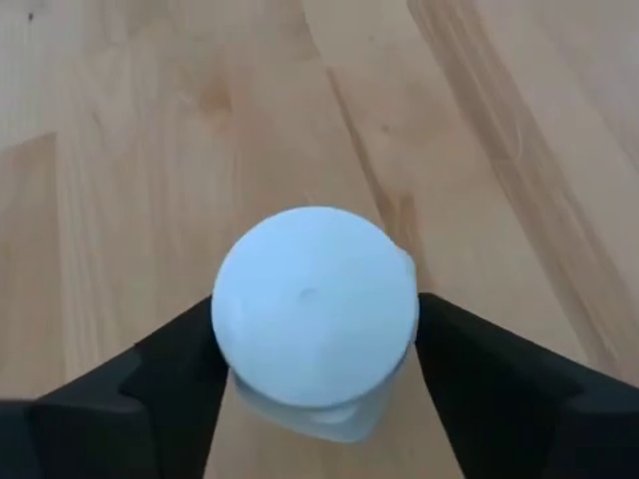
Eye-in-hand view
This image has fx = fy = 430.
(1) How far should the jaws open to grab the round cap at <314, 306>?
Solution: 3.9 centimetres
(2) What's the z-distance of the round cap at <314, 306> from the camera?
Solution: 8.0 centimetres
